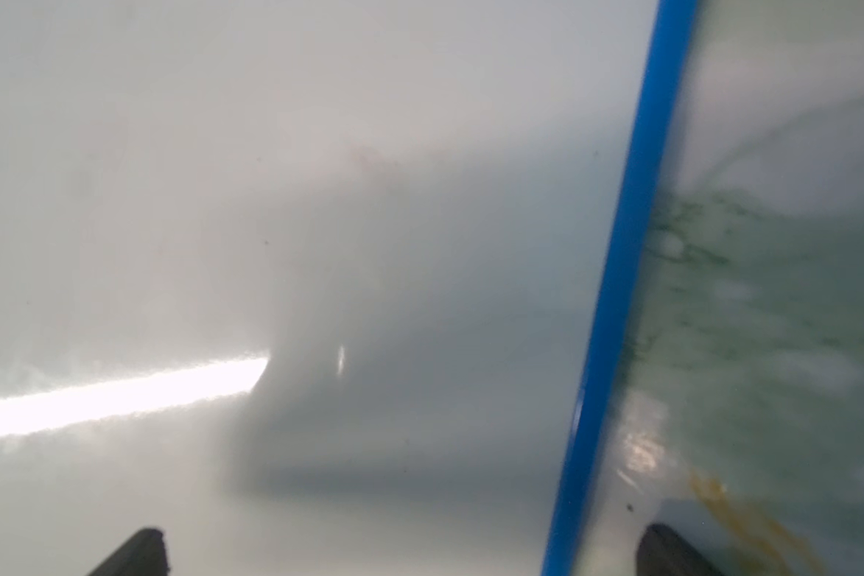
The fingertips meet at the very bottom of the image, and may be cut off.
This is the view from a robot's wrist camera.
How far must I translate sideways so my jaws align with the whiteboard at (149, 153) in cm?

left 5.0 cm

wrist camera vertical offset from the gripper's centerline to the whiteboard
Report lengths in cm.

up 6.4 cm

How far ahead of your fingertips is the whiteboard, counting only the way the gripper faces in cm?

approximately 3.9 cm

